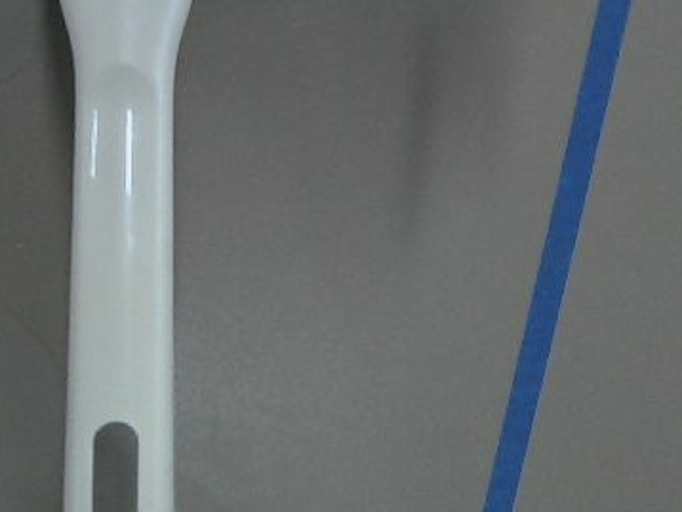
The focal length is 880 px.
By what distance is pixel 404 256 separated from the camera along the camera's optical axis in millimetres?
285

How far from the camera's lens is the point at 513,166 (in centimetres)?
28.5

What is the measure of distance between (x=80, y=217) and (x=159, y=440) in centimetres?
5.5

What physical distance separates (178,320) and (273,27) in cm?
9.5

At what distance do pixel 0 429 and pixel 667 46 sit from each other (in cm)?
24.2

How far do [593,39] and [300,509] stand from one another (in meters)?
0.18

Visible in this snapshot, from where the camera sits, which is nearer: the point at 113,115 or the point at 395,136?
the point at 113,115

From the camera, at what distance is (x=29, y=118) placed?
0.25m

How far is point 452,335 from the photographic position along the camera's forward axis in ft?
0.96

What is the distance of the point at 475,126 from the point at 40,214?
13.7 centimetres

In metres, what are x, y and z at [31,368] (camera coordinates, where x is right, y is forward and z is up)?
(-0.097, 0.270, -0.036)

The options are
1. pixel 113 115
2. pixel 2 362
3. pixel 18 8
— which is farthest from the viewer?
pixel 2 362

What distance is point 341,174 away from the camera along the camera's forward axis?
27.5 centimetres

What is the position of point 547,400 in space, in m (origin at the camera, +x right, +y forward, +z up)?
(0.068, 0.305, -0.048)

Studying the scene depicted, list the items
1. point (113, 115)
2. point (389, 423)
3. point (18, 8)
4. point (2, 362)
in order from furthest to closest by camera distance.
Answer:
point (389, 423) → point (2, 362) → point (18, 8) → point (113, 115)

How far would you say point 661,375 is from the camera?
310 mm

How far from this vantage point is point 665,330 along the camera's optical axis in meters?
0.31

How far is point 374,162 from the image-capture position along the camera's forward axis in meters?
0.28

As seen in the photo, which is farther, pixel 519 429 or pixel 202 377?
pixel 519 429

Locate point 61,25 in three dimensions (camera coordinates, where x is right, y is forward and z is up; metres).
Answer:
(-0.082, 0.251, 0.068)

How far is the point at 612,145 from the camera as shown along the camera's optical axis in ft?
0.95

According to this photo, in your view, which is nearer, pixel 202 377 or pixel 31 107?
pixel 31 107

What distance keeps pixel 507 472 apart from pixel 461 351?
0.05m
